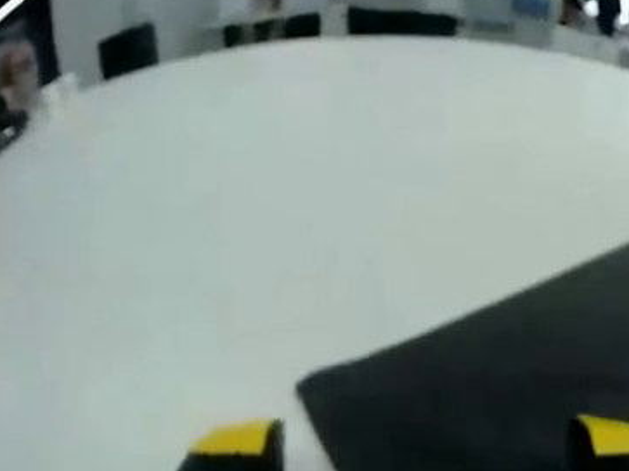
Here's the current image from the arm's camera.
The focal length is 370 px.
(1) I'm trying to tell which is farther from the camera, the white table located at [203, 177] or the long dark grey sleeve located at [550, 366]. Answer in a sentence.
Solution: Ranking the white table located at [203, 177] and the long dark grey sleeve located at [550, 366] by depth, the farther comes out as the white table.
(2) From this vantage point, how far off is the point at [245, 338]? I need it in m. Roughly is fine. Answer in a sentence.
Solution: The camera sees the point at [245, 338] at a depth of 0.17 m.
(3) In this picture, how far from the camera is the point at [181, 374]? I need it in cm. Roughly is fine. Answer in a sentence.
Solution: The depth of the point at [181, 374] is 16 cm.
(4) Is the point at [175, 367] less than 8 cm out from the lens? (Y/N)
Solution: N
